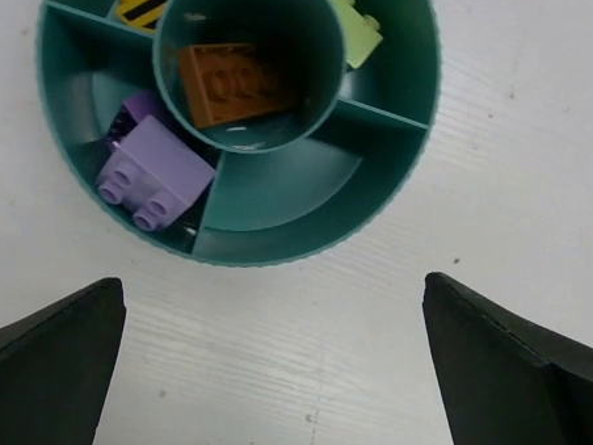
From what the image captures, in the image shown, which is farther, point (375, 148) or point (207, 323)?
point (207, 323)

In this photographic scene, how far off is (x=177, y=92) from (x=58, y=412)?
120 millimetres

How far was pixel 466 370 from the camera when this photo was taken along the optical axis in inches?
4.45

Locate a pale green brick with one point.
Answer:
[353,25]

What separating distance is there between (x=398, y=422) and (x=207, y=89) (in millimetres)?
235

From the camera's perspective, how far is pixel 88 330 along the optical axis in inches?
4.82

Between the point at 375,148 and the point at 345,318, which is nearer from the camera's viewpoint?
the point at 375,148

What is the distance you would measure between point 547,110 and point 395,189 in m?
0.163

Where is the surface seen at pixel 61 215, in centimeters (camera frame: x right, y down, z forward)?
(-12.7, -0.4, 27.7)

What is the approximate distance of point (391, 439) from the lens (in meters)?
0.326

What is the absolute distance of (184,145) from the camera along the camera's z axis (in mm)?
186

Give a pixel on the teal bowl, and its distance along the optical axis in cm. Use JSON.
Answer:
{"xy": [264, 252], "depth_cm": 21.3}

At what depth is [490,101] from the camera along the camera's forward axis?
303 mm

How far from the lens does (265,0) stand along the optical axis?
19.1 centimetres

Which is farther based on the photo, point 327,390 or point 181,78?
point 327,390

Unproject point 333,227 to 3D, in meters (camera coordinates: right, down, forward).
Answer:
(0.016, 0.002, 0.221)

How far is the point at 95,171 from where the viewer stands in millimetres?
202

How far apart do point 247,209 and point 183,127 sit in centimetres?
7.8

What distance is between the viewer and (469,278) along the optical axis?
0.317m
